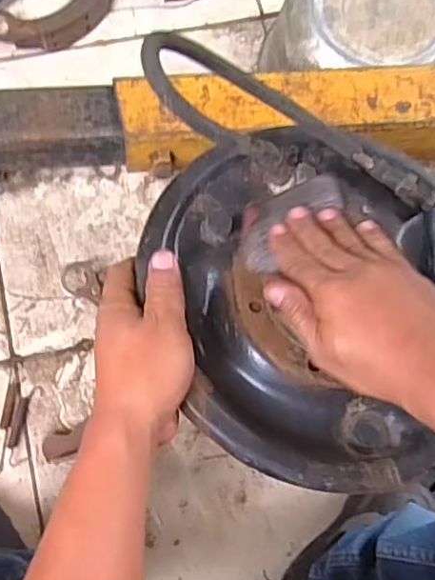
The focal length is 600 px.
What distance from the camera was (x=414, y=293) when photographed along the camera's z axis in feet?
1.215

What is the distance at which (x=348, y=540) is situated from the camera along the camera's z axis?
22.40 inches

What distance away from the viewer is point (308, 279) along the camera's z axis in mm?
404

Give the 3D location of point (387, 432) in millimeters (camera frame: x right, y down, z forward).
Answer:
(117, 100, 422)

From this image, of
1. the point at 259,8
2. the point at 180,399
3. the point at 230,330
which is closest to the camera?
the point at 180,399

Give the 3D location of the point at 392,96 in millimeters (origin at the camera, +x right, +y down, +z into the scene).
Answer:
(175, -192, 662)

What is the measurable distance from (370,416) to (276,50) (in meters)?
0.524

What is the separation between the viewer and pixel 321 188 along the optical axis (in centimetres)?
46.2

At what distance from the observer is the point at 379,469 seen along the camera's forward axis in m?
0.386

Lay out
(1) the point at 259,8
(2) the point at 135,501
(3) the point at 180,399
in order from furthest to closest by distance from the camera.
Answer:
1. (1) the point at 259,8
2. (3) the point at 180,399
3. (2) the point at 135,501

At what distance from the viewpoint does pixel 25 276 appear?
0.732 m

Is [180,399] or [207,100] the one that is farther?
[207,100]

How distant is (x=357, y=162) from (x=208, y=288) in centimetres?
15.8

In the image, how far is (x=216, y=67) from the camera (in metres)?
0.424

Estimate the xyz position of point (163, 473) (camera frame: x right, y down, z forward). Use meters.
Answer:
(-0.063, 0.213, 0.677)

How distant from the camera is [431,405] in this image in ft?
1.118

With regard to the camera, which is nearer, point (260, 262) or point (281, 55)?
point (260, 262)

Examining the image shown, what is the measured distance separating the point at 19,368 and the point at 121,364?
1.297 ft

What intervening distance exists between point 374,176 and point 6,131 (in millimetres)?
358

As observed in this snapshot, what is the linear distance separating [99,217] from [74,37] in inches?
9.60

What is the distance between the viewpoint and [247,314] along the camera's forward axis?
16.64 inches

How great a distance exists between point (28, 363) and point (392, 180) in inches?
17.77
